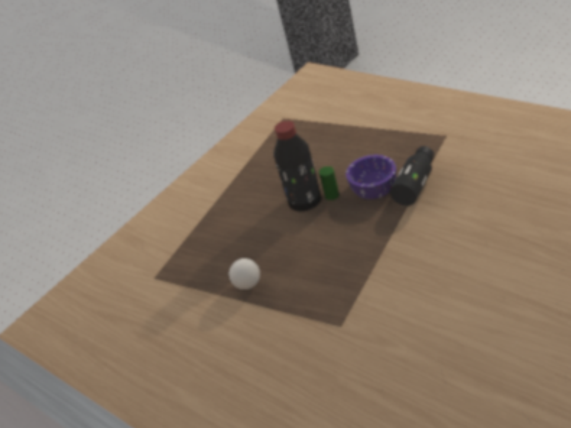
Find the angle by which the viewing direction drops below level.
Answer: 39°
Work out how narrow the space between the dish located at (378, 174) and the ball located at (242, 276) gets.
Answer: 199 mm
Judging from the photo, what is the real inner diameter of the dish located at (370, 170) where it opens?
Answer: 67 mm
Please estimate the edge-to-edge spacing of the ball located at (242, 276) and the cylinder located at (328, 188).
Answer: 176 mm
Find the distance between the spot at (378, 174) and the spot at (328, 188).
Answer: 87 mm
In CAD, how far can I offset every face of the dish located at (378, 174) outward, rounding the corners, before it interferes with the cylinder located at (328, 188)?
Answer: 16 mm
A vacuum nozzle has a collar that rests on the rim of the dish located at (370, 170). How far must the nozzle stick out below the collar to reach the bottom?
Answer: 25 mm
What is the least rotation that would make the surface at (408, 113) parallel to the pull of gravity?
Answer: 90°
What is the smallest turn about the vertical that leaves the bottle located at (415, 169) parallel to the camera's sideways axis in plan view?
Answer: 63°
